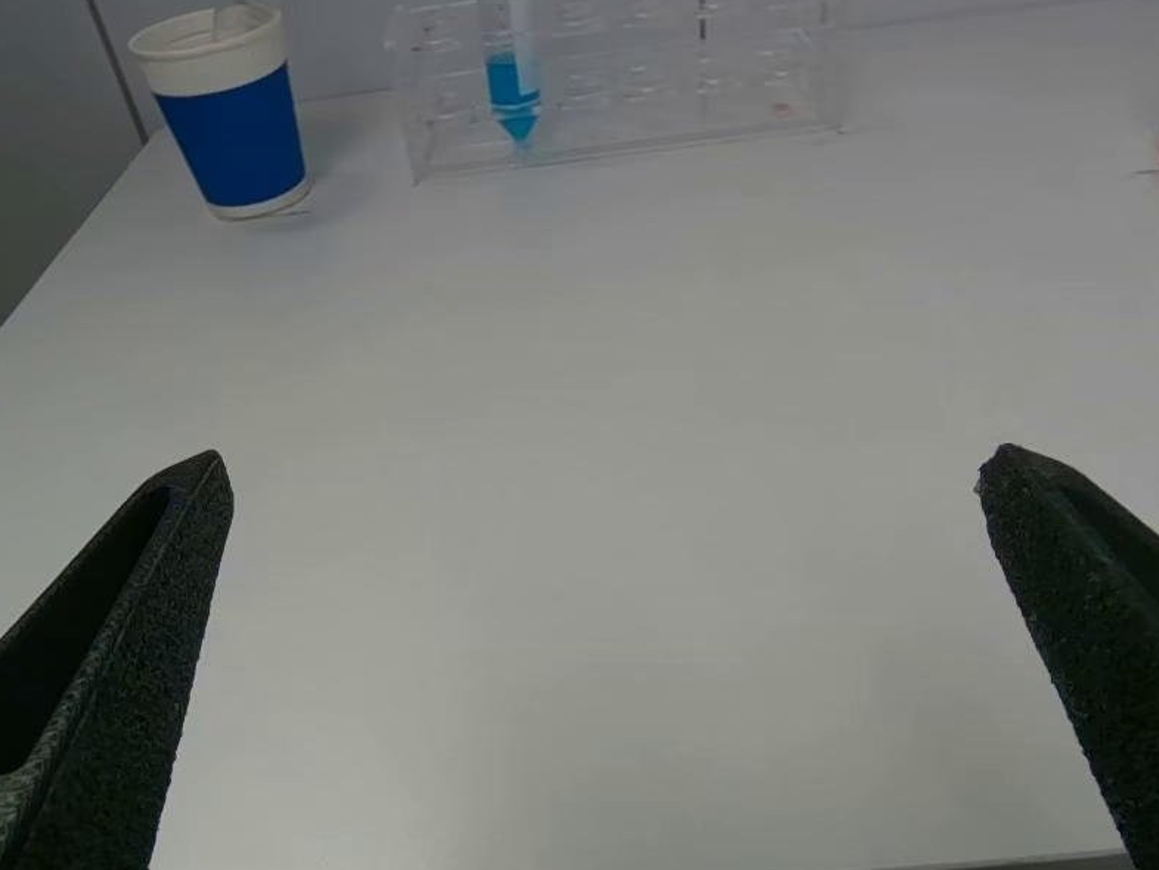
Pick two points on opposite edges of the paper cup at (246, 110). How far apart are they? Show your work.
True size: about 6.6 cm
Opposite edges: (165, 124), (295, 102)
Size in the image = sqrt((295 - 165)^2 + (124 - 102)^2) = 132 px
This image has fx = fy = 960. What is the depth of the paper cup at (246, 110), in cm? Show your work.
Depth = focal length * true size / size in the image = 960 * 6.6 / 132 = 48.0 cm
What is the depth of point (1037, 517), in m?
0.109
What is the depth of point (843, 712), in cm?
24.5
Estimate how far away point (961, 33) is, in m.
0.582
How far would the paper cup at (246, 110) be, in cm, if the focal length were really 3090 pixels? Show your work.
Depth = focal length * true size / size in the image = 3090 * 6.6 / 132 = 154.5 cm
